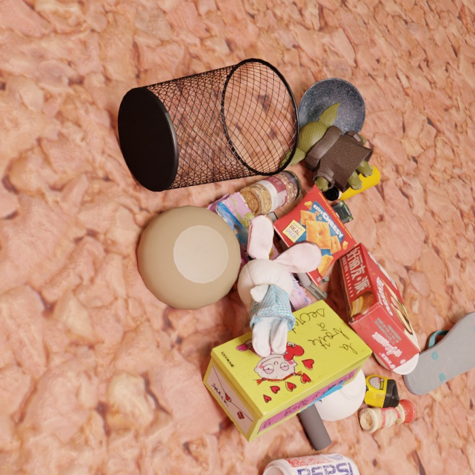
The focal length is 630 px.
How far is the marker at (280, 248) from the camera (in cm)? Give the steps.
Opposite edges: (267, 213), (306, 289)
Real size parallel to the image plane ~ 14.3 cm
Size in pixels = sqrt((306 - 267)**2 + (289 - 213)**2) = 85 px
Distance from the camera = focal length * real size / size in pixels = 630 * 14.3 / 85 = 106.0 cm
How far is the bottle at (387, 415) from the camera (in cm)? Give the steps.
Opposite edges: (359, 422), (415, 409)
Real size parallel to the image plane ~ 10.0 cm
Size in pixels = sqrt((415 - 359)**2 + (422 - 409)**2) = 57 px
Distance from the camera = focal length * real size / size in pixels = 630 * 10.0 / 57 = 110.5 cm
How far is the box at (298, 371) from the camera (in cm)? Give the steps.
Opposite edges: (218, 403), (348, 326)
Real size parallel to the image plane ~ 21.8 cm
Size in pixels = sqrt((348 - 218)**2 + (403 - 326)**2) = 151 px
Distance from the camera = focal length * real size / size in pixels = 630 * 21.8 / 151 = 91.0 cm
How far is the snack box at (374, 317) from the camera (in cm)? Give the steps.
Opposite edges: (355, 245), (403, 374)
Real size parallel to the image plane ~ 22.9 cm
Size in pixels = sqrt((403 - 355)**2 + (374 - 245)**2) = 138 px
Distance from the camera = focal length * real size / size in pixels = 630 * 22.9 / 138 = 104.5 cm
